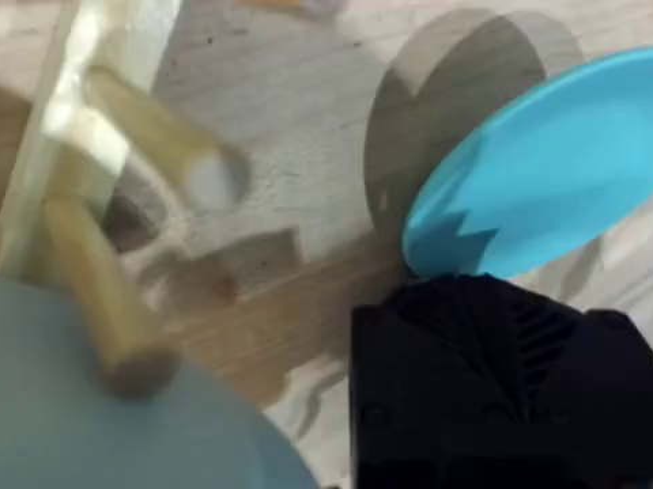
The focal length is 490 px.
- What distance is the dish rack at pixel <112, 177> from the camera at?
- around 3.9 inches
- closer to camera: the spot at pixel <255, 435> or the spot at pixel <279, 237>?
- the spot at pixel <255, 435>
- Quick check: how far is the spot at pixel <634, 443> from the dish rack at pixel <112, 177>?
- around 4.8 inches
- the spot at pixel <361, 432> vs the spot at pixel <85, 166>, which is further away
- the spot at pixel <361, 432>
- Say how far the spot at pixel <536, 177> is from the spot at pixel <279, 237>.
- around 3.9 inches
